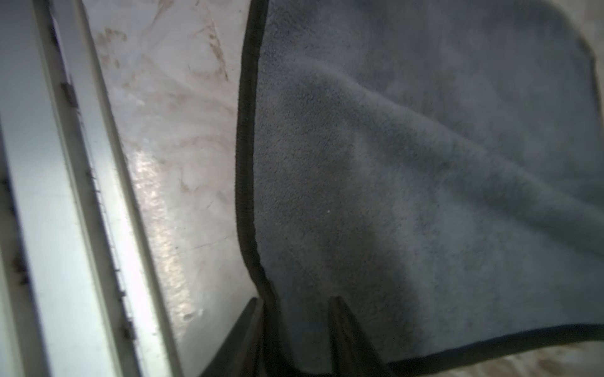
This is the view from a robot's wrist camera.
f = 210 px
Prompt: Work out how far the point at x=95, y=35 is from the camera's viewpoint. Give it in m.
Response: 0.111 m

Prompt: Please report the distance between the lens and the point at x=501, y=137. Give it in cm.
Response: 13.8 cm

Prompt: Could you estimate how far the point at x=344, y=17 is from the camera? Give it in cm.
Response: 13.4 cm

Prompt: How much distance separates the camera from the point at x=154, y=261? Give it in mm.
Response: 96 mm

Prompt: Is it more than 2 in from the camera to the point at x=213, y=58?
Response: yep

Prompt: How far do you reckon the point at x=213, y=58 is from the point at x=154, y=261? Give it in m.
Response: 0.104 m

